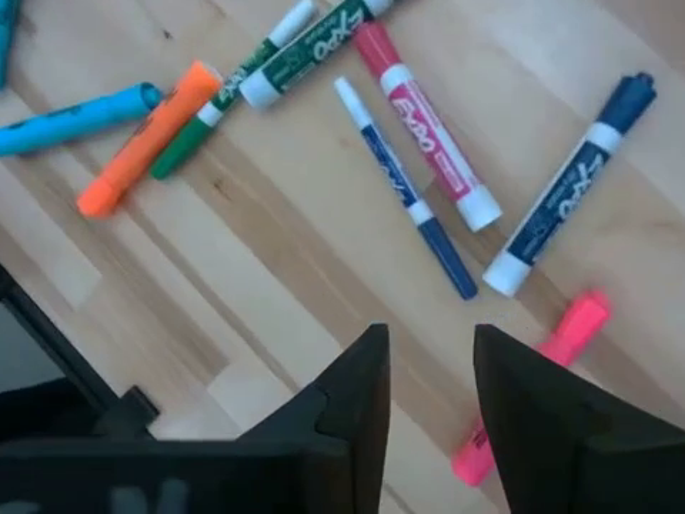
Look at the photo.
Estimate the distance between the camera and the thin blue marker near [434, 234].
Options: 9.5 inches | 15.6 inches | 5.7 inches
9.5 inches
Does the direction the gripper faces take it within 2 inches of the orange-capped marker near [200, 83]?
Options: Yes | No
No
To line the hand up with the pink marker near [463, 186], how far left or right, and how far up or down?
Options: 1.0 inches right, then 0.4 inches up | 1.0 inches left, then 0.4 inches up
1.0 inches right, then 0.4 inches up
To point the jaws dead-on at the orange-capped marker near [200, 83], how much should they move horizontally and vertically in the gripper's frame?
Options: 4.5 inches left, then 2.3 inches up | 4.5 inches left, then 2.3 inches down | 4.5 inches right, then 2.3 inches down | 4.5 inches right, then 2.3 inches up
4.5 inches left, then 2.3 inches up
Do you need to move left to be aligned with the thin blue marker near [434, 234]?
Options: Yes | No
No
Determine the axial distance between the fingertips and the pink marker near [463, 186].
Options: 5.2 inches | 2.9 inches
5.2 inches
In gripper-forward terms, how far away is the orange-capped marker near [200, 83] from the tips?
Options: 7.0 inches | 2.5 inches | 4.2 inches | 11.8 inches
7.0 inches
